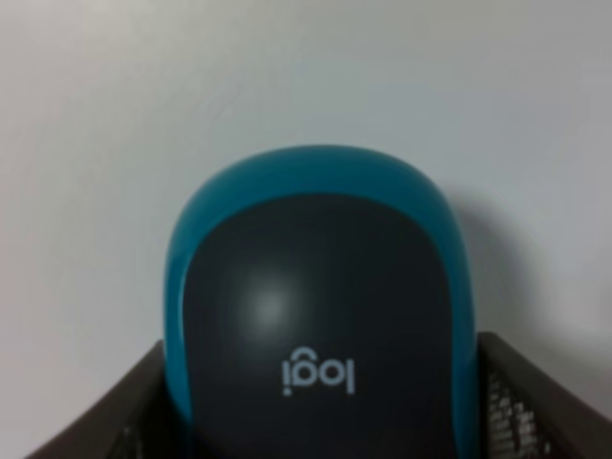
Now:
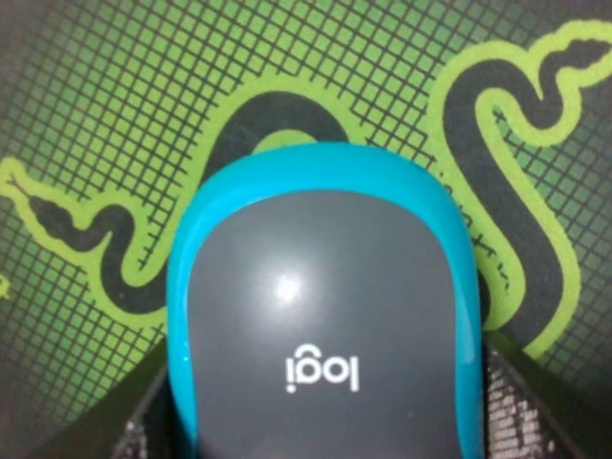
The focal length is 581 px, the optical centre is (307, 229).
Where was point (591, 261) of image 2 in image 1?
out of view
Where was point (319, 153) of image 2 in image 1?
moved
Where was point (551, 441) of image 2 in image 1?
on the gripper
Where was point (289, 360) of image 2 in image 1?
moved
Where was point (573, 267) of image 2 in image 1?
out of view
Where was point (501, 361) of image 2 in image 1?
on the gripper
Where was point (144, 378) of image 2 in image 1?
on the gripper
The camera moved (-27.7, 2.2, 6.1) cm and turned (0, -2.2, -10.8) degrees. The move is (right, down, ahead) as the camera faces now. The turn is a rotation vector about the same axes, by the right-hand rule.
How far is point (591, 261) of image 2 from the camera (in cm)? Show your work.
In image 1: out of view, so can't triangulate
Depth by eye ≈ 13.3 cm
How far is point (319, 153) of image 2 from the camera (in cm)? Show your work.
In image 1: it moved, so can't triangulate
Depth by eye ≈ 10.8 cm
